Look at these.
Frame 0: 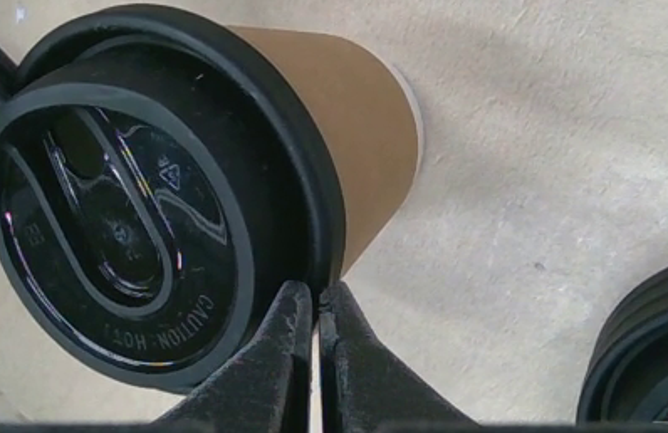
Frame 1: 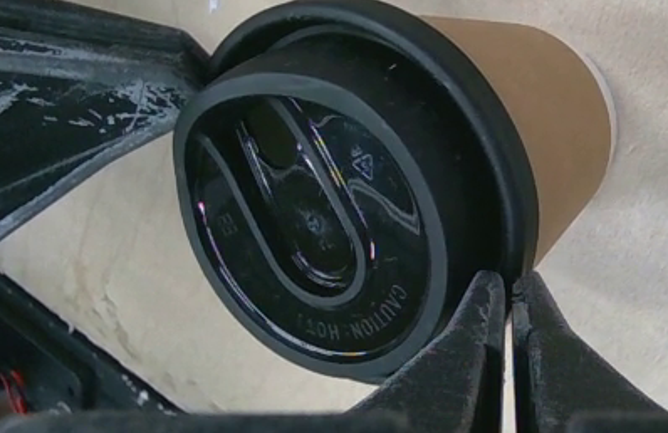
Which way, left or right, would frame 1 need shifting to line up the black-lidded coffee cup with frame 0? left
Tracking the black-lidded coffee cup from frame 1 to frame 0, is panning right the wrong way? yes
